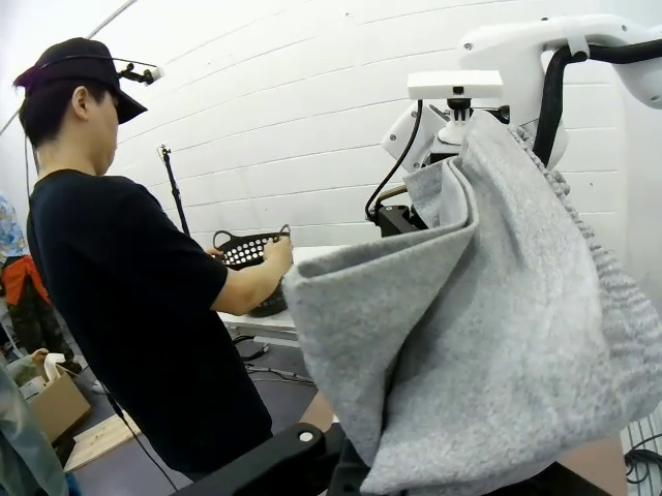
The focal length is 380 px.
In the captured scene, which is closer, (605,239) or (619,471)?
(619,471)

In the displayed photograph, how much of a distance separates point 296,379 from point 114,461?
115.9 centimetres

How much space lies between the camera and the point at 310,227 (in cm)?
195.6

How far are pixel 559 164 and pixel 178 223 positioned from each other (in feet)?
7.16

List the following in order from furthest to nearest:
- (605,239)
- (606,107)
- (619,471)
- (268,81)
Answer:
(268,81) > (605,239) > (606,107) > (619,471)

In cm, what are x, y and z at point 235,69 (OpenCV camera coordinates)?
(-50.1, -97.0, 176.8)

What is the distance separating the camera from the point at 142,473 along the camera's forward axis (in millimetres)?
1497

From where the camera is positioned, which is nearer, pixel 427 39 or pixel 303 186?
pixel 427 39

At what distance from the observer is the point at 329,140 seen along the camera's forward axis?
1.75 metres

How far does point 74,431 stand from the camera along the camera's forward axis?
1.75m

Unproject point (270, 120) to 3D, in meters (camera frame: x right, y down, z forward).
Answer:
(-0.306, -0.681, 1.815)

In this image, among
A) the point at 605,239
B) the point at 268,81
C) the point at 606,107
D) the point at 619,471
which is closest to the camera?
the point at 619,471

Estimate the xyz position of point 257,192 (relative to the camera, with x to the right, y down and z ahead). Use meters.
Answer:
(-0.402, -0.334, 2.004)

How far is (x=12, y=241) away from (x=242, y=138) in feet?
7.41

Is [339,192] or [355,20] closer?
[355,20]

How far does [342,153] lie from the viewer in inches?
68.95

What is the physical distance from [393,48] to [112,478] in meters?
2.52

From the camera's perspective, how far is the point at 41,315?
94.83 inches

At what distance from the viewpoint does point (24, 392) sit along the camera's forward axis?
1720 mm

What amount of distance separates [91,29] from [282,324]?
254.2 centimetres

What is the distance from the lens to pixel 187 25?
5.691ft

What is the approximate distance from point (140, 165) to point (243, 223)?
36.22 inches

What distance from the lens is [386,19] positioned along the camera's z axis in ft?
4.68
